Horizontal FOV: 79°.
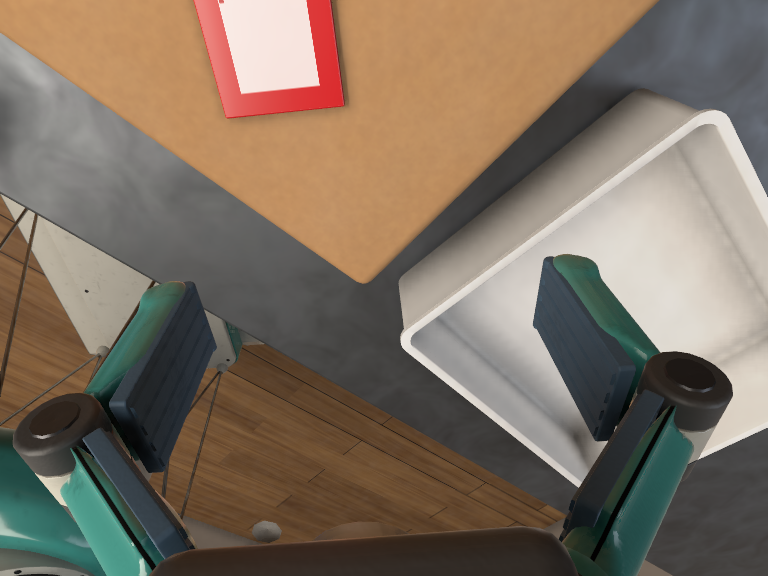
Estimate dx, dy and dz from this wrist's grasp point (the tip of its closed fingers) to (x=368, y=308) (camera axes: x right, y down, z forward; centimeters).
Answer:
(-1.2, 1.7, 33.4)

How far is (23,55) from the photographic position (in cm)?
33.1

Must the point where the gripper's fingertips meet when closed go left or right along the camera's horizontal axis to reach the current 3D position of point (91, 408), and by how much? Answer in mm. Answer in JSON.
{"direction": "left", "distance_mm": 54}

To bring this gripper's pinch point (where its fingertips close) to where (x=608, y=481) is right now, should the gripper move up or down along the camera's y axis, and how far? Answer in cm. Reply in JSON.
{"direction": "down", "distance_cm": 2.7}

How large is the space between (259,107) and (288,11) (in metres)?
0.04

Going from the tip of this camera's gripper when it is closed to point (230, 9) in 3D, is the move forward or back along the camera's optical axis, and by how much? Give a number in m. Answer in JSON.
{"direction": "forward", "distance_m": 0.070}

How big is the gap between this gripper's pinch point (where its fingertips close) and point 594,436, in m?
0.07

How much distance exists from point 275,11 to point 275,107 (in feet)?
0.14

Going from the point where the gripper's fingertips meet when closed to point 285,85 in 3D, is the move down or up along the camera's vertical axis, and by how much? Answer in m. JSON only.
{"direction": "up", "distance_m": 0.102}

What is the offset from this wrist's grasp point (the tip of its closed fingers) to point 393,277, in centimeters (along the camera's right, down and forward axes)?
(1.3, -1.4, 31.4)

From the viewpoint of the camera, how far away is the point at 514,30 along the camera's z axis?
0.719 ft

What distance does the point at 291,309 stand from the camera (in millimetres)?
467

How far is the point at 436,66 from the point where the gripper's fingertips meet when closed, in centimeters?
14.6

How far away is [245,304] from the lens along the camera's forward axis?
461mm

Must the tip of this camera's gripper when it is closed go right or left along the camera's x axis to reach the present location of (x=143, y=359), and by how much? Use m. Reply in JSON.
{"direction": "left", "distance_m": 0.050}

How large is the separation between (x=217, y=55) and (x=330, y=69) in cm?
5.2

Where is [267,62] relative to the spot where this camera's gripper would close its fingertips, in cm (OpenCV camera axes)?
(-5.1, -11.0, 8.3)

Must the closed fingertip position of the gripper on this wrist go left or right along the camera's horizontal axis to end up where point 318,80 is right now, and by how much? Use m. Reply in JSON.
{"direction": "left", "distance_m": 0.028}

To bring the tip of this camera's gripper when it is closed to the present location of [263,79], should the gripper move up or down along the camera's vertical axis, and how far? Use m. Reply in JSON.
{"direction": "up", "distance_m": 0.104}

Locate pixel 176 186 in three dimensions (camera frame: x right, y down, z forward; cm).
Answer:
(-17.4, -8.5, 39.0)
